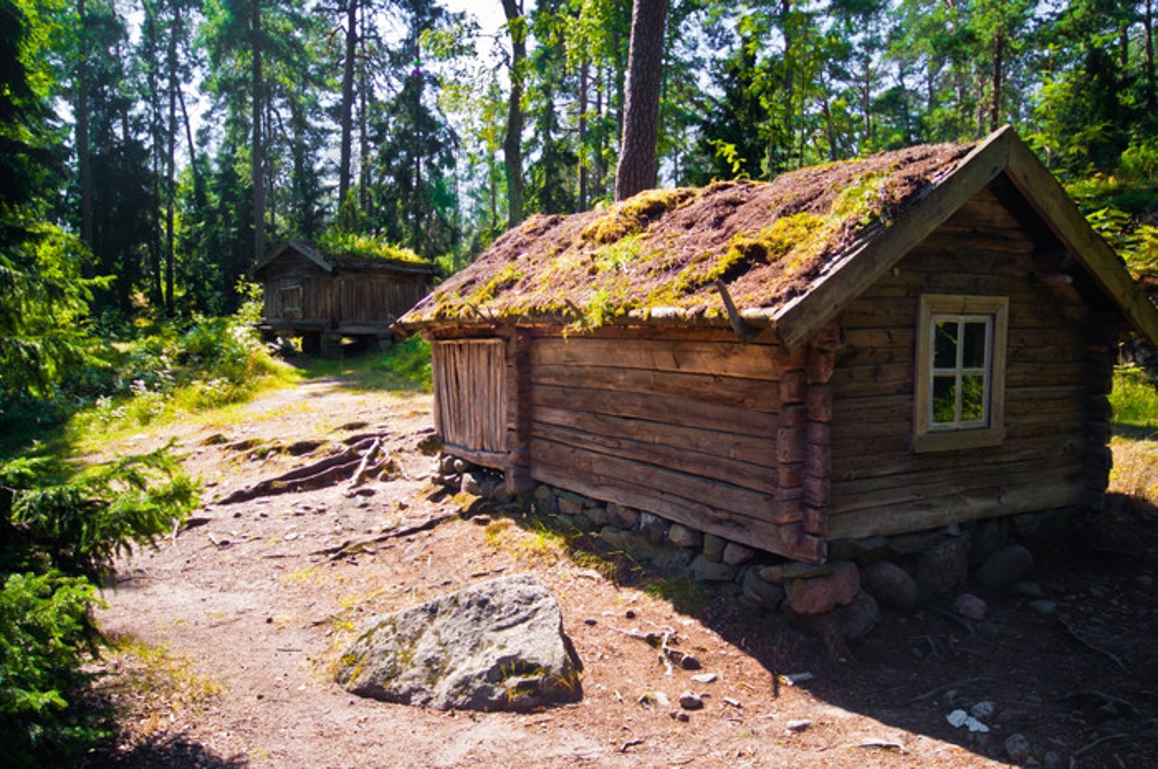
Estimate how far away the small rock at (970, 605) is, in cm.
625.8
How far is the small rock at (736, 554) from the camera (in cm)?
631.6
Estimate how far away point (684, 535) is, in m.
6.80
